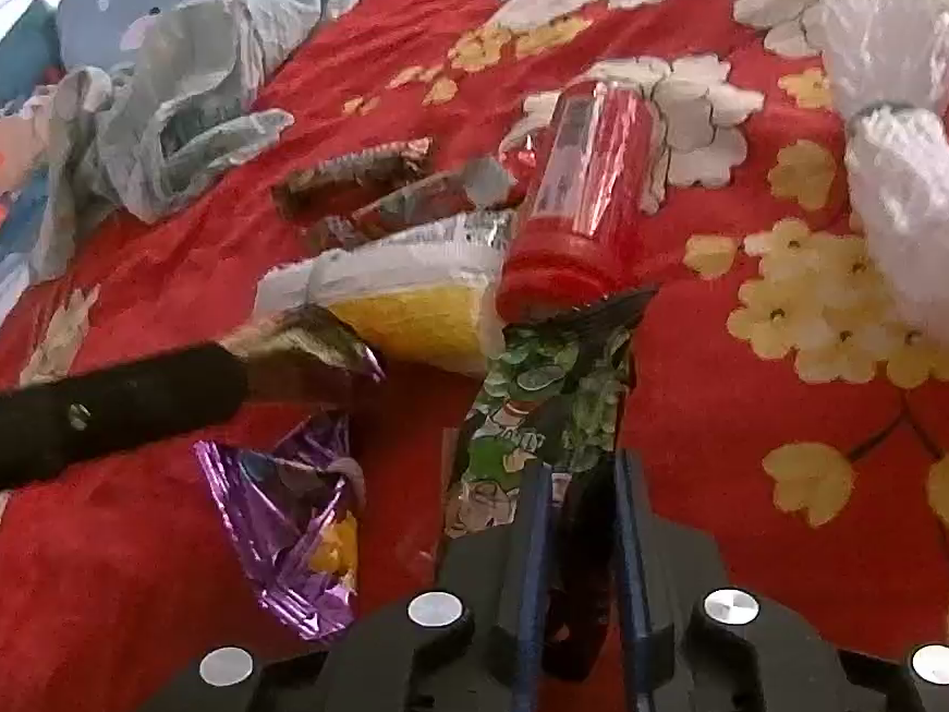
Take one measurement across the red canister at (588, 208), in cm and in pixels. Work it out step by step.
Physical size ≈ 3.1 cm
Edges: (527, 197), (636, 218)
Apparent size = sqrt((636 - 527)^2 + (218 - 197)^2) = 111 px
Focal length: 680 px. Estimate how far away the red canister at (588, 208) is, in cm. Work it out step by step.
Distance = focal length * physical size / apparent size = 680 * 3.1 / 111 = 19.0 cm
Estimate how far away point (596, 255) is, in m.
0.169
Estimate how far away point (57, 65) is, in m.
1.818
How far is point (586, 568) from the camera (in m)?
0.113
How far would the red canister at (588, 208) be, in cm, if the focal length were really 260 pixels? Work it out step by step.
Distance = focal length * physical size / apparent size = 260 * 3.1 / 111 = 7.3 cm
